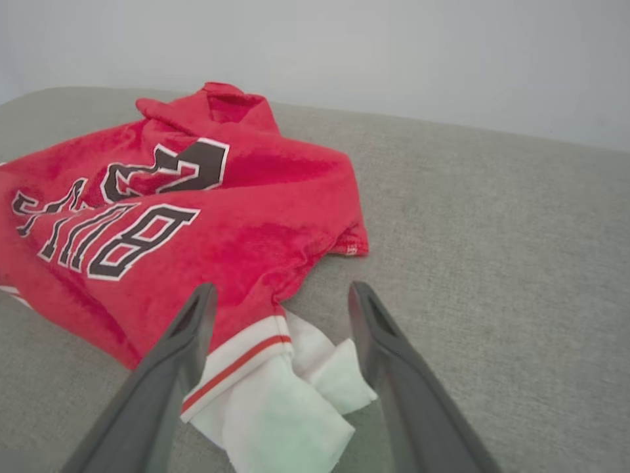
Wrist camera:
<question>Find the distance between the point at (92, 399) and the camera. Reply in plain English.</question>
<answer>About 174 mm from the camera.</answer>
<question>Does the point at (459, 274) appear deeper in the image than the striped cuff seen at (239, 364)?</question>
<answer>yes</answer>
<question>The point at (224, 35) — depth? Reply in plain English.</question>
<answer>507 mm, roughly.</answer>
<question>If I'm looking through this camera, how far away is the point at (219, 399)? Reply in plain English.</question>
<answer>Estimated at 155 mm.</answer>
